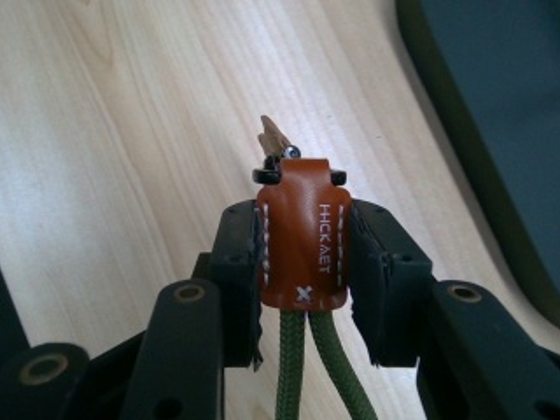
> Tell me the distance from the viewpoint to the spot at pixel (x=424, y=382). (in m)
about 0.073 m
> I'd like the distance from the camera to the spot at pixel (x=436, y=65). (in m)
about 0.209 m
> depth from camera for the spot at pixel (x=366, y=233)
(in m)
about 0.085 m
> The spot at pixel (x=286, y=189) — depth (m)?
about 0.092 m
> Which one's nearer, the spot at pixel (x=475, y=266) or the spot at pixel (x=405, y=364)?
the spot at pixel (x=405, y=364)
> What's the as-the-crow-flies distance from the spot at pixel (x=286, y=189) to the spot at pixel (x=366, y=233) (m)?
about 0.022 m
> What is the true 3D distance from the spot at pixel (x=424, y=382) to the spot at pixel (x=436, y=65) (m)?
about 0.185 m
